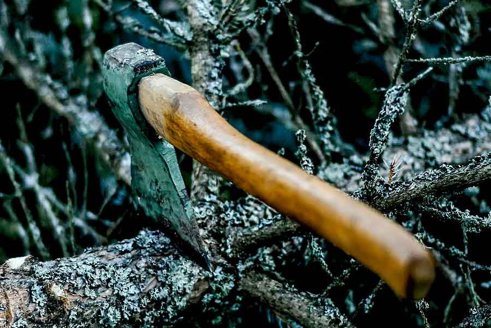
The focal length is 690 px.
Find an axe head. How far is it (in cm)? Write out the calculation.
Location: (148, 145)
Edges: (117, 46), (209, 266)
Apparent size = √((209 − 117)² + (266 − 46)²) = 238 px
True size ≈ 16.3 cm
Depth = focal length × true size ÷ apparent size = 690 × 16.3 ÷ 238 = 47.3 cm
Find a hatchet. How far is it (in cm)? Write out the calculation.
Location: (245, 166)
Edges: (106, 92), (430, 281)
Apparent size = √((430 − 106)² + (281 − 92)²) = 375 px
True size ≈ 21.7 cm
Depth = focal length × true size ÷ apparent size = 690 × 21.7 ÷ 375 = 39.9 cm
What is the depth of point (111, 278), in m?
0.467
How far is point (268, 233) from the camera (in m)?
0.494
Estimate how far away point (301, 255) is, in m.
0.550
